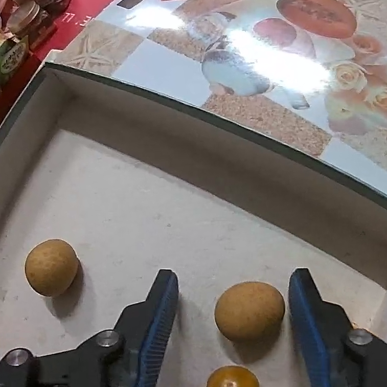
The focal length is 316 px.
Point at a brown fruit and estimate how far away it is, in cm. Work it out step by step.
Pixel: (249, 312)
Edges: (214, 312), (285, 312)
Size in the image = 285 - 214 = 71 px
Real size: about 2.6 cm
Distance = focal length * real size / size in the image = 316 * 2.6 / 71 = 11.6 cm
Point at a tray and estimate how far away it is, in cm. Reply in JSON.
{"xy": [158, 117], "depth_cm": 13.9}
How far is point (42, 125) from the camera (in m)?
0.16
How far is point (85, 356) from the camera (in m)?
0.07
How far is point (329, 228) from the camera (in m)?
0.13
